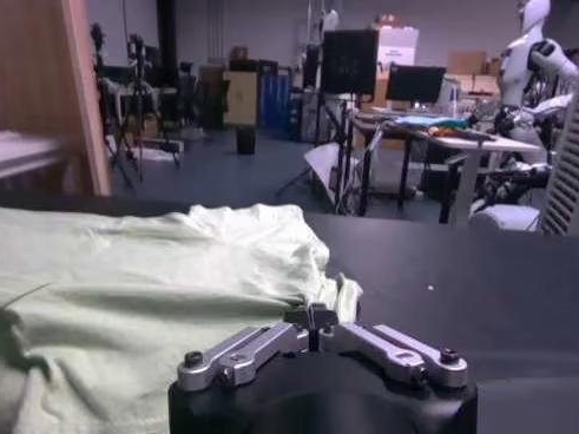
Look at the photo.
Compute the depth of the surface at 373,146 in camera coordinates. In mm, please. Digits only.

2089

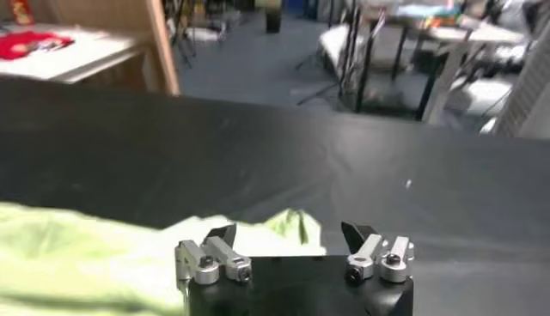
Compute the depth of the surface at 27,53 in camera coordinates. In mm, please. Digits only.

859

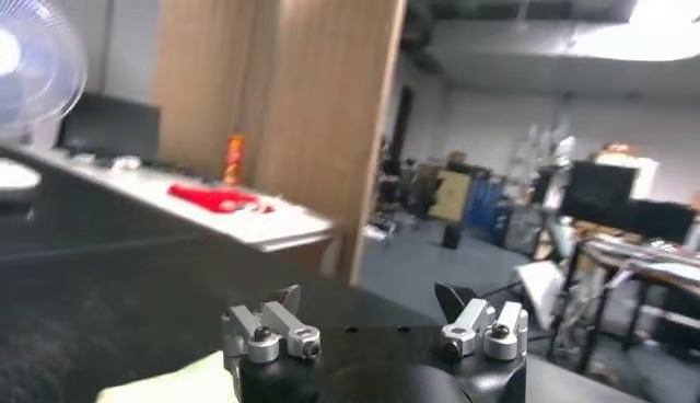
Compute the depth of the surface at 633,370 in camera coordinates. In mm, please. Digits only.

2432

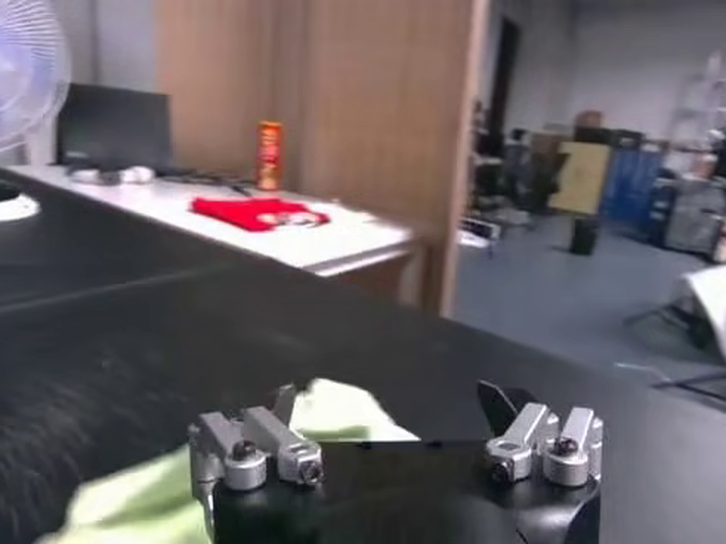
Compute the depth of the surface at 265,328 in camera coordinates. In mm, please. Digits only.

544

